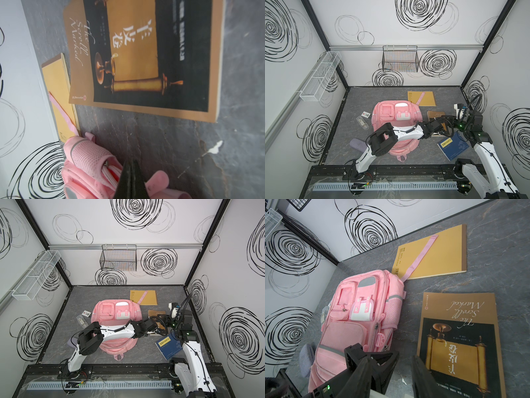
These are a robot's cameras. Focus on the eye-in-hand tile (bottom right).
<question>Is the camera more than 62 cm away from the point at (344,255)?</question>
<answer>yep</answer>
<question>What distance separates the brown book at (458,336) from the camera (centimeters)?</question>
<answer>24.1 cm</answer>
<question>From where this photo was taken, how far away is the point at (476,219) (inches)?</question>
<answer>14.3 in</answer>
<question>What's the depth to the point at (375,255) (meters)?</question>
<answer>0.588 m</answer>
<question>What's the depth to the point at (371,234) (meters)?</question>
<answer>0.616 m</answer>
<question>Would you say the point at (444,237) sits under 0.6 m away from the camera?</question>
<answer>yep</answer>
